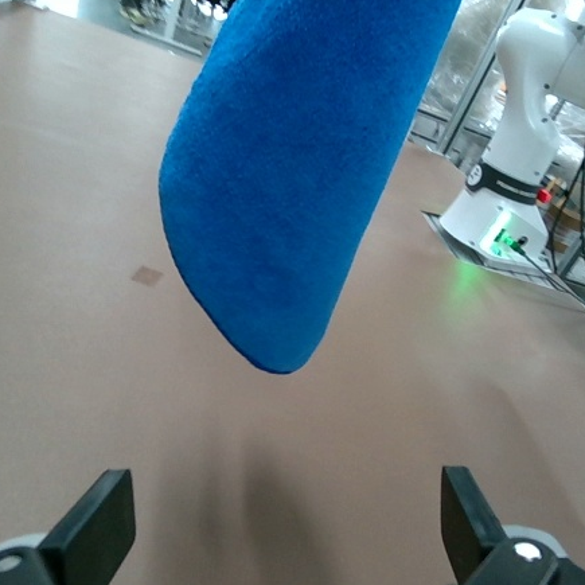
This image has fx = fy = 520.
> The distance from the gripper fingertips to the towel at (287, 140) is what in cm? Format: JSON
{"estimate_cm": 12.5}
